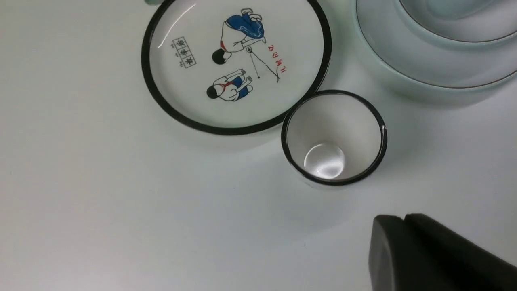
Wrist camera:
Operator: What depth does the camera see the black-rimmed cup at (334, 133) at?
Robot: Approximately 321mm.
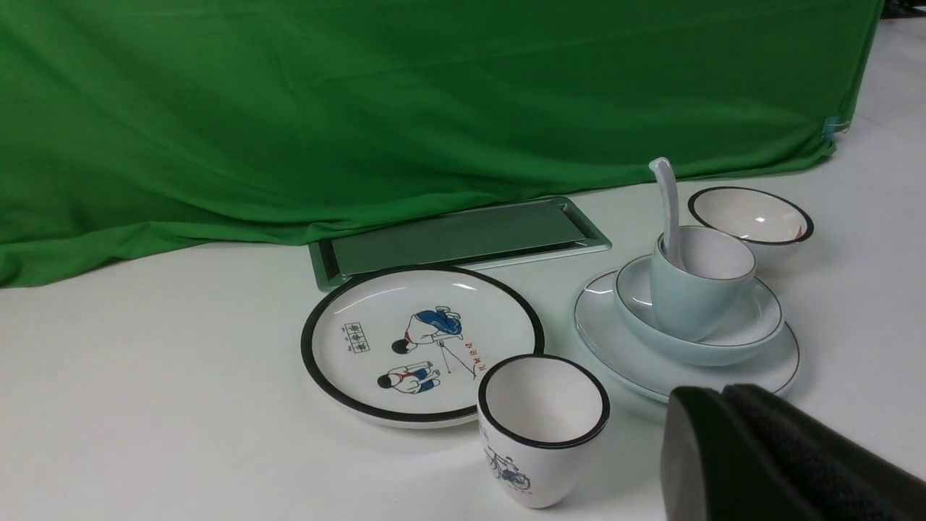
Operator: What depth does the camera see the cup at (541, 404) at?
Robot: Approximately 425mm.
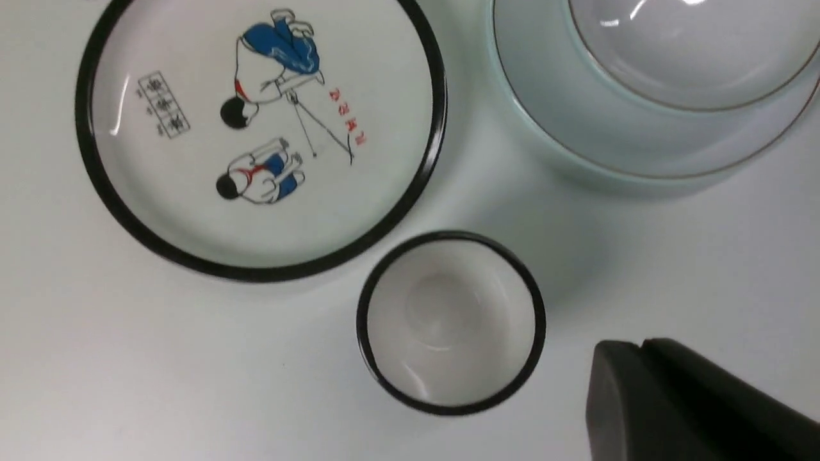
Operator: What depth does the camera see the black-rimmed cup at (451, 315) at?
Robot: Approximately 301mm.
